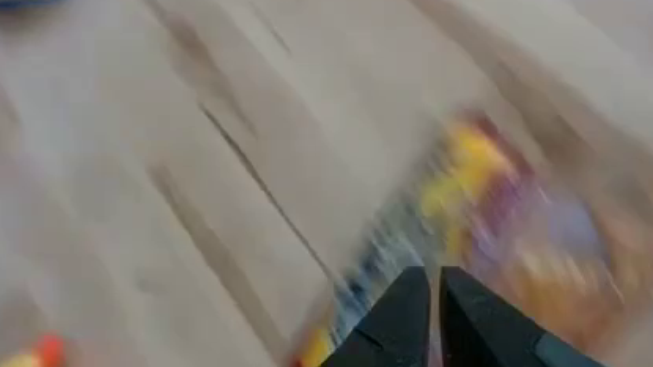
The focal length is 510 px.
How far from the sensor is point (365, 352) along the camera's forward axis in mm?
68

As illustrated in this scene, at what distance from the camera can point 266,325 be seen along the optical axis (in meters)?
0.244

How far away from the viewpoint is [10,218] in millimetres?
307

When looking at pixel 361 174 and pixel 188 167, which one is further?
pixel 188 167

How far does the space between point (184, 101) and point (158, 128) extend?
2.0 cm

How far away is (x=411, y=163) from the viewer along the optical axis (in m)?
0.244

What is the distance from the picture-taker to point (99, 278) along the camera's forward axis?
0.279 meters

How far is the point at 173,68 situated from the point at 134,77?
0.024 m

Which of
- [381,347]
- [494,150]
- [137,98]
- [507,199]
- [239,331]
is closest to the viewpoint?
[381,347]

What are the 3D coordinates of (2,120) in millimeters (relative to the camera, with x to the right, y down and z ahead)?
(-188, -36, 328)

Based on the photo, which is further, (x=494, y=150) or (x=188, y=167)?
(x=188, y=167)

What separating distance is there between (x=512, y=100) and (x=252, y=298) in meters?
0.155

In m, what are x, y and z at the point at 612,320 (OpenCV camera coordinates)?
(0.092, 0.044, 0.154)

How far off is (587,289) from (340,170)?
0.130 metres

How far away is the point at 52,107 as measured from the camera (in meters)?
0.319

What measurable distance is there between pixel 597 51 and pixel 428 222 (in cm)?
12.3

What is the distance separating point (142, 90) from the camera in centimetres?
30.3

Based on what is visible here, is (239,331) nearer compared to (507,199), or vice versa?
(507,199)

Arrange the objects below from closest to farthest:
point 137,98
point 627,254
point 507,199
point 627,254 < point 507,199 < point 137,98

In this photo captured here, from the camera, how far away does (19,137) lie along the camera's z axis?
0.321 meters

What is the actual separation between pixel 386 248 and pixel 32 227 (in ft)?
0.675

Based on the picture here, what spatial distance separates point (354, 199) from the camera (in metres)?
0.248

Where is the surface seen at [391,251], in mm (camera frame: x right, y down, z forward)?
(26, 27, 203)
